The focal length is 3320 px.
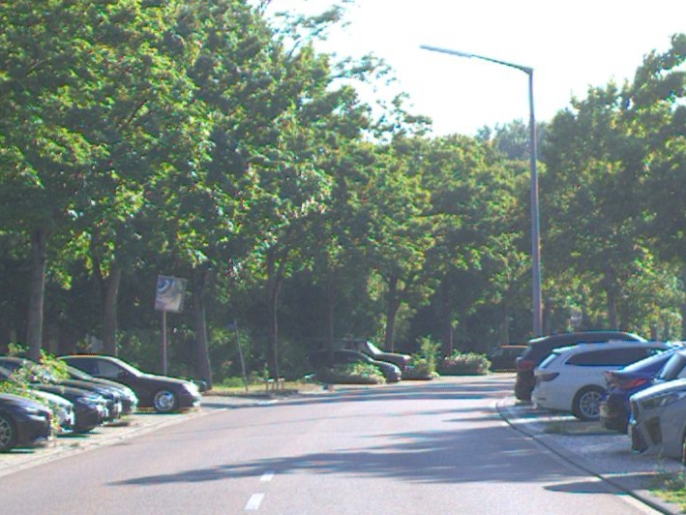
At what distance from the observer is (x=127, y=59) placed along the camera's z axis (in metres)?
54.5

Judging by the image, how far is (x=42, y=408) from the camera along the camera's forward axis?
178 ft

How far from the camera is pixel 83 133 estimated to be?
2310 inches

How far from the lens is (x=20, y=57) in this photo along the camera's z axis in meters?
54.0

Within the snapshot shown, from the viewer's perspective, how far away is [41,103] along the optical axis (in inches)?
2186

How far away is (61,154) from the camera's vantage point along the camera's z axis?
57946mm

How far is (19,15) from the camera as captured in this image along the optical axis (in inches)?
2162
